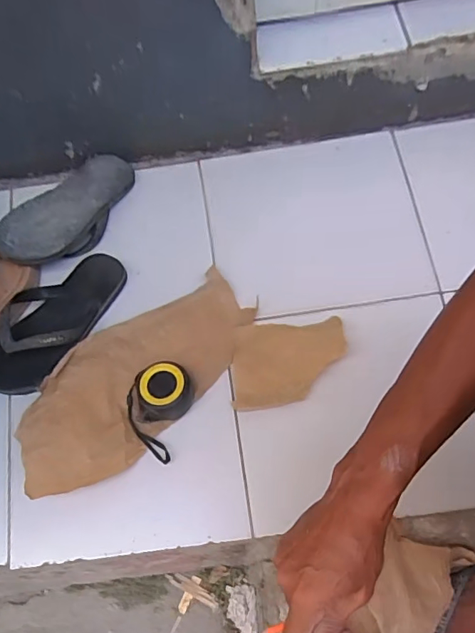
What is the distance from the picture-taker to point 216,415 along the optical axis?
623 millimetres

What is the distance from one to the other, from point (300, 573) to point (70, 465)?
12.86 inches

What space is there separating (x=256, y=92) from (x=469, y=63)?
0.30 meters

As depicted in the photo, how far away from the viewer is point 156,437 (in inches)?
24.15

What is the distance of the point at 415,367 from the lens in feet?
1.35

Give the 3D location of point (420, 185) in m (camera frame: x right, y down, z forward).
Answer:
(0.285, -0.167, 0.888)

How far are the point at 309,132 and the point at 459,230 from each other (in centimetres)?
28.4

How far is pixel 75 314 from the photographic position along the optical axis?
0.71 metres

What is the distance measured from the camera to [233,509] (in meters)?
0.56

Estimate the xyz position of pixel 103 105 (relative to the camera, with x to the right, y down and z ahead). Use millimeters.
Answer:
(-186, -251, 799)

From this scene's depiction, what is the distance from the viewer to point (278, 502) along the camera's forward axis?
0.57 metres

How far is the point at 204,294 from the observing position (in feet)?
2.34

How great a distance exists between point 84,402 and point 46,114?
415mm

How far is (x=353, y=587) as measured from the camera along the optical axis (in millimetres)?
347

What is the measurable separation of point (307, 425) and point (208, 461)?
139 millimetres

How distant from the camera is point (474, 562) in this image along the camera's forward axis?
0.52 m

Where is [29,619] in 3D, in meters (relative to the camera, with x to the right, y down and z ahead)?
(-0.324, 0.470, 0.636)
